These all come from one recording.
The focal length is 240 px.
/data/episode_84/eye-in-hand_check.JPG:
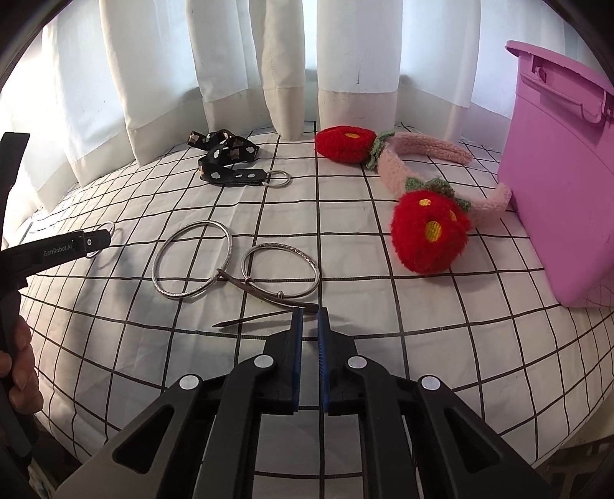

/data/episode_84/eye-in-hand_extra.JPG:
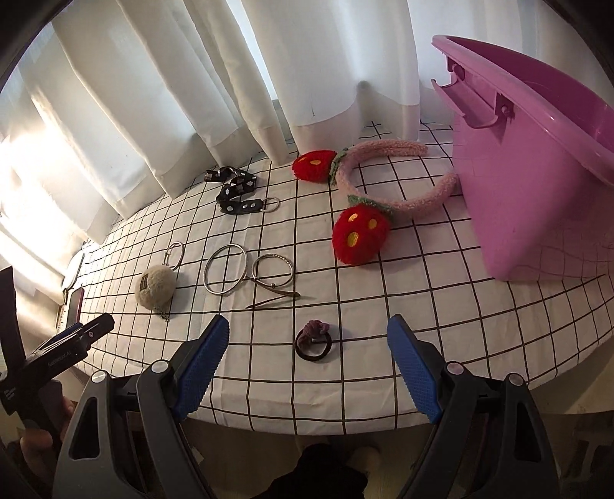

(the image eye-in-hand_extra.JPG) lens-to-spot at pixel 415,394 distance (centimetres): 7.2
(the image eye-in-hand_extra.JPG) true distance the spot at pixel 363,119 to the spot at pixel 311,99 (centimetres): 13.5
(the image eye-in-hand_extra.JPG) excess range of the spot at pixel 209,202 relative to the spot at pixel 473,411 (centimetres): 32.4
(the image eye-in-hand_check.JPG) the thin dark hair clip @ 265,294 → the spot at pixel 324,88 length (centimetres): 22.6
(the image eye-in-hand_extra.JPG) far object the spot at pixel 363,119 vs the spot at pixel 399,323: spot at pixel 363,119
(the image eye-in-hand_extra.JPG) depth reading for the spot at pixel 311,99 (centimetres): 25.3
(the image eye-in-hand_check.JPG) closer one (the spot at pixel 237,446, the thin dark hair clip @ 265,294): spot at pixel 237,446
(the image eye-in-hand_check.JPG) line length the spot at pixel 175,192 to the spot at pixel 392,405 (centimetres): 26.1
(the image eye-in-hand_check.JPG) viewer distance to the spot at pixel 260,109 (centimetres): 27.9
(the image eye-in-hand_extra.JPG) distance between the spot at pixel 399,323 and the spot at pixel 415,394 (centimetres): 3.4
